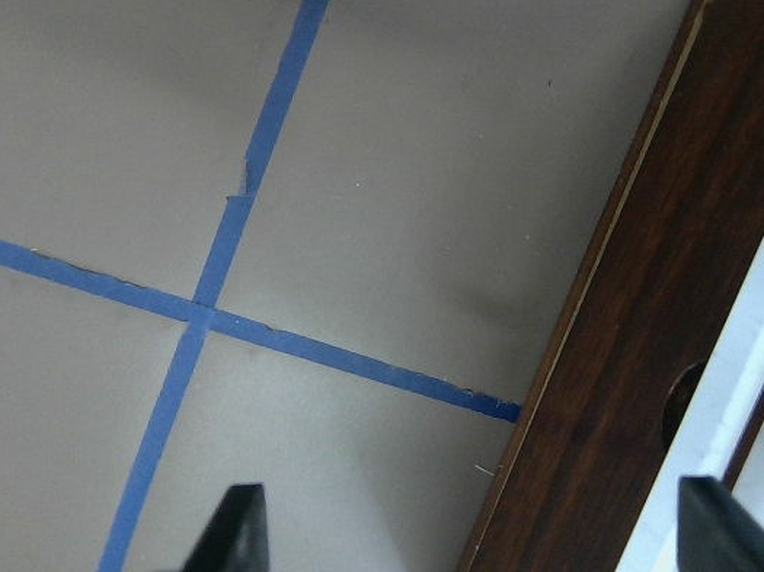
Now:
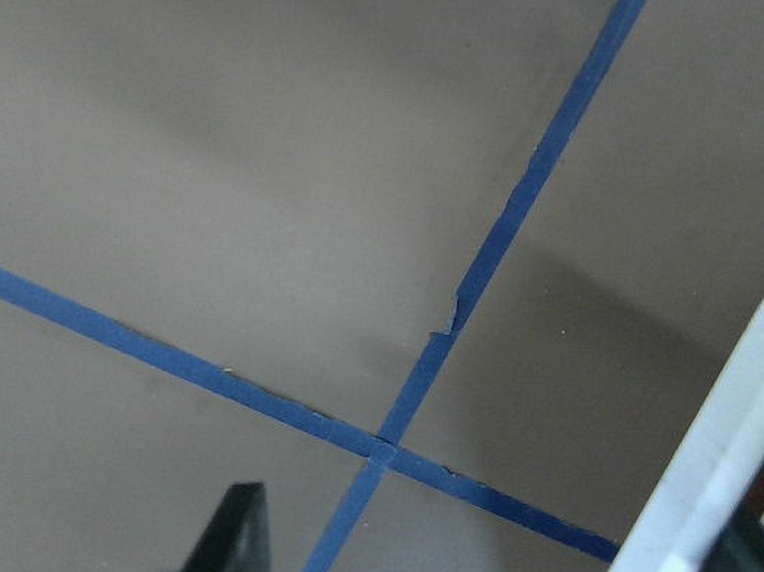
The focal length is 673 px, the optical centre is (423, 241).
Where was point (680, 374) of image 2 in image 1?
[480, 215]
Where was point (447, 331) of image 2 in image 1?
[243, 193]
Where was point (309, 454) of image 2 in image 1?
[129, 324]
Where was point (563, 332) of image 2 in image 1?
[358, 185]
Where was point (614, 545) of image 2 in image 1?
[445, 384]
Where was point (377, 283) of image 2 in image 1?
[166, 153]
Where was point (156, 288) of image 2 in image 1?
out of view
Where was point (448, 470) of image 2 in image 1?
[270, 328]
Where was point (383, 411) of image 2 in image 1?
[194, 276]
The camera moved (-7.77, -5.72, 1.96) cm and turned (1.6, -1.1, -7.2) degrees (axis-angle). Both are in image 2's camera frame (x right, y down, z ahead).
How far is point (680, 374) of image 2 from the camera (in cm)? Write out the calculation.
Same point in image 1: (480, 215)
Lens distortion: small
Corrected for the turn = (480, 215) rotated by (-1.6, 1.1, 7.2) degrees = (495, 242)
Parallax in x = 495 − 680 = -185 px
Pixels from centre = 495 − 423 = 72 px
Depth = (focal length × move right − pixels from centre × move ahead) / parallax = (673 × (-7.77) − 72 × 1.96) / (-185) = (-5229.21 − 141.12) / (-185) = -5370.33 / (-185) = 29.0 cm
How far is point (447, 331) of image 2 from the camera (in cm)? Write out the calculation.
Same point in image 1: (243, 193)
Lens distortion: small
Corrected for the turn = (243, 193) rotated by (-1.6, 1.1, 7.2) degrees = (263, 191)
Parallax in x = 263 − 447 = -184 px
Pixels from centre = 263 − 423 = -160 px
Depth = (focal length × move right − pixels from centre × move ahead) / parallax = (673 × (-7.77) − (-160) × 1.96) / (-184) = (-5229.21 − (-313.6)) / (-184) = -4915.61 / (-184) = 26.7 cm
